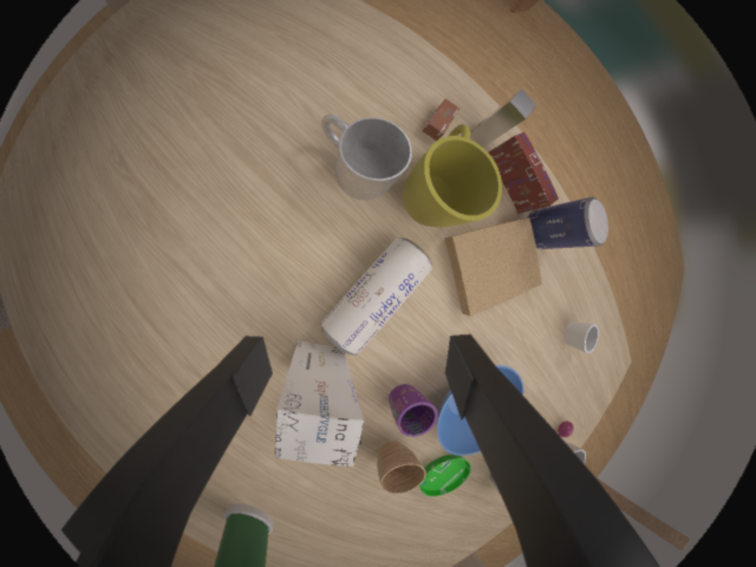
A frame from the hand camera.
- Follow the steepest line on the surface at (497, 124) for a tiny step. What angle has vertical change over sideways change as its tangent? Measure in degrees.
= 90
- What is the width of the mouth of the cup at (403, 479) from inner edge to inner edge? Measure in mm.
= 57
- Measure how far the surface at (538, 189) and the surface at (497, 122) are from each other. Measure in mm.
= 105
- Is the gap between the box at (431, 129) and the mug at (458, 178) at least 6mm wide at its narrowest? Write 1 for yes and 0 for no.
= 1
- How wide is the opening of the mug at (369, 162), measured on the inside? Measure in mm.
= 68
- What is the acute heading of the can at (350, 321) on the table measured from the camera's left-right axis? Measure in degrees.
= 48
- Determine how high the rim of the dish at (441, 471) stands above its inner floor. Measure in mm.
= 13
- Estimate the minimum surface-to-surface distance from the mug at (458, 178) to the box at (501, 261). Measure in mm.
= 14
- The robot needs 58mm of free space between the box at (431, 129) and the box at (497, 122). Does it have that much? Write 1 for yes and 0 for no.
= 0
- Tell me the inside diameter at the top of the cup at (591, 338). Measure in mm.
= 46
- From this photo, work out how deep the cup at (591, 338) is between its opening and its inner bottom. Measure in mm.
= 49
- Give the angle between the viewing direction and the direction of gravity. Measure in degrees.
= 12
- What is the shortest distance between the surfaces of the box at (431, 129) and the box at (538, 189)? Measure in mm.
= 73
